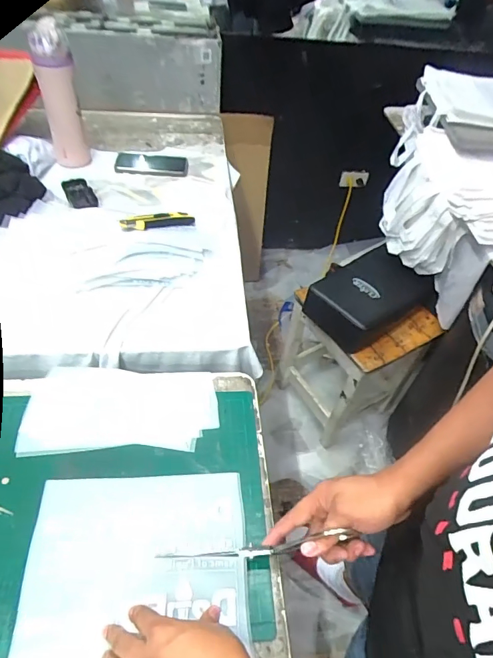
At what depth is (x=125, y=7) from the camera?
86.25 inches

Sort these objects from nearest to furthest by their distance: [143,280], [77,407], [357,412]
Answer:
1. [77,407]
2. [143,280]
3. [357,412]

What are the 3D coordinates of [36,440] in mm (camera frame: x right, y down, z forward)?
(-271, 143, 553)

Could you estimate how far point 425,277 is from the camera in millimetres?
1157

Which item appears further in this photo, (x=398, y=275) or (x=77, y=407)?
(x=398, y=275)

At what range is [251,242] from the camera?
1.865m

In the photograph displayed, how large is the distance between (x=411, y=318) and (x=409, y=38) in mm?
1245

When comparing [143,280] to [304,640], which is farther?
[304,640]

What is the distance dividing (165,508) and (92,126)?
1.043 metres

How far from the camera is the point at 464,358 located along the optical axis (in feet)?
3.456

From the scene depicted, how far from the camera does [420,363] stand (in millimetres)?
1416

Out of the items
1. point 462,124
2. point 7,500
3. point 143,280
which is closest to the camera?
point 7,500

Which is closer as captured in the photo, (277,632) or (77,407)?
(277,632)

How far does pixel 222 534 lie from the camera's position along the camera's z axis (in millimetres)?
479

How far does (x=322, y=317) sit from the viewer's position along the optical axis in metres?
1.139

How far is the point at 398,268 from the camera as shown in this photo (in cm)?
118.2

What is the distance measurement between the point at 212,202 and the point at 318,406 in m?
0.758

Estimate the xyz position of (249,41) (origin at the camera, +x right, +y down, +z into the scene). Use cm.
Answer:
(1.0, -97.2, 145.1)

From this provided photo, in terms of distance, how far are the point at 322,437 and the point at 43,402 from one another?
999mm

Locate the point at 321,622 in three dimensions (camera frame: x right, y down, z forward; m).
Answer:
(0.194, 0.758, 1.107)

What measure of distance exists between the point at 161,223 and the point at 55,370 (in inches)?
13.60

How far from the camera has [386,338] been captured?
45.38 inches

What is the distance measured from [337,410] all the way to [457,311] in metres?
0.453
